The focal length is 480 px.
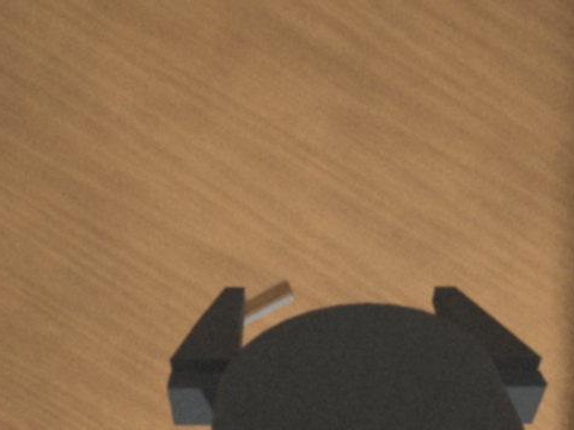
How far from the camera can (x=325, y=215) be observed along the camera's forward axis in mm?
281

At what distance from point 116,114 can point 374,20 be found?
15.4cm

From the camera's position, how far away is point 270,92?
0.264 m

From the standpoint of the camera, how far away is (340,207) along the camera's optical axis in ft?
0.911

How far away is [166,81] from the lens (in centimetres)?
27.2

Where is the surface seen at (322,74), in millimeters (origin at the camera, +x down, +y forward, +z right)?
(-75, 257, 19)

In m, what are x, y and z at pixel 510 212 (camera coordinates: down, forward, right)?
(-0.002, 0.263, 0.121)

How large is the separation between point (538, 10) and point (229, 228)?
19.9cm

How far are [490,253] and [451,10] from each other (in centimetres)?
13.2

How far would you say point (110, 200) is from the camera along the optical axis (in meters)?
0.300

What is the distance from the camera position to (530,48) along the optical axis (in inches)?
9.37

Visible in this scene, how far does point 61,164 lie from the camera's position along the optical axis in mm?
298

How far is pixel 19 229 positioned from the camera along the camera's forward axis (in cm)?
31.7

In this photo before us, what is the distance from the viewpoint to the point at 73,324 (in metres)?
0.333

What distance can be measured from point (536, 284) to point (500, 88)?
0.368 feet

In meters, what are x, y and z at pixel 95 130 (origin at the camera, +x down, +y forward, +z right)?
(-0.050, 0.287, -0.114)

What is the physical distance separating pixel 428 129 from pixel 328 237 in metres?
0.082
